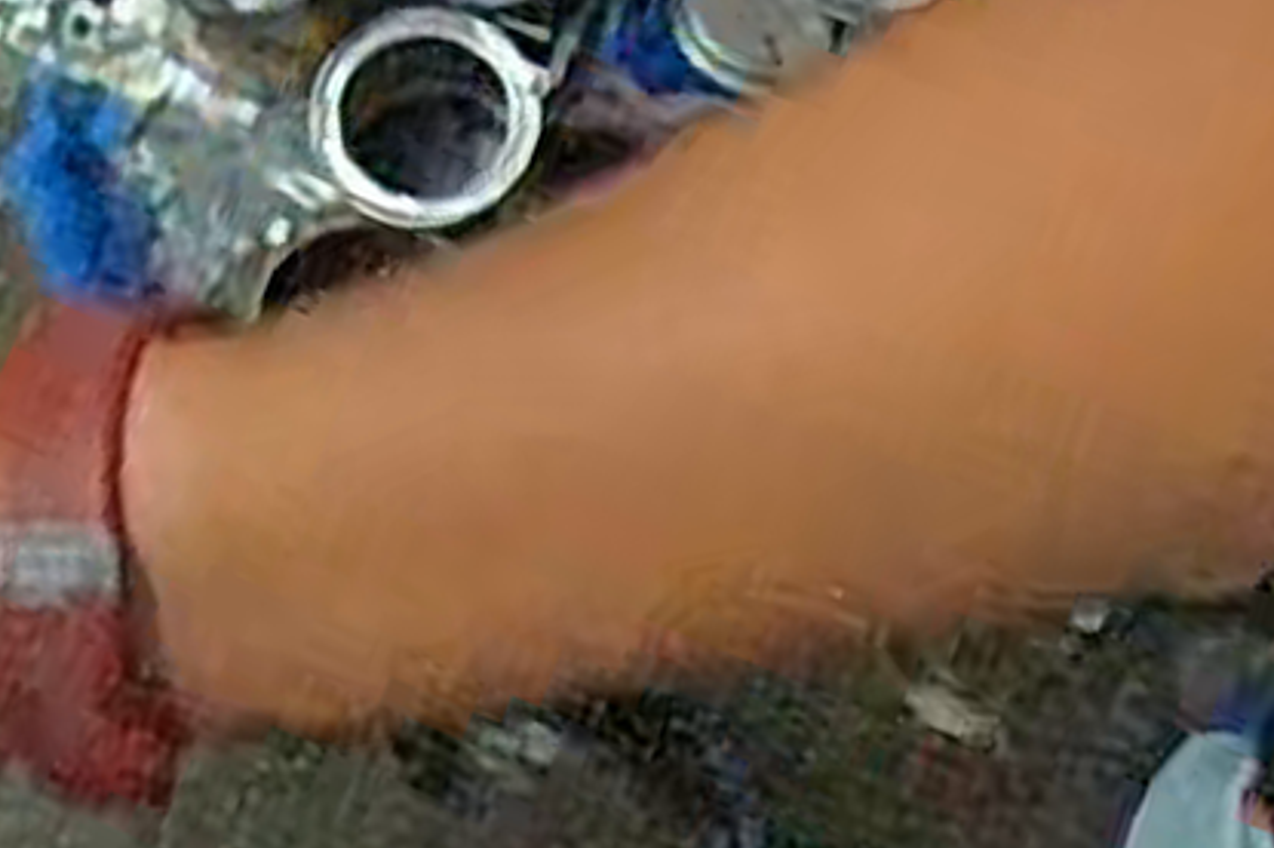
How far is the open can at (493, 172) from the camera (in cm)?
80.6
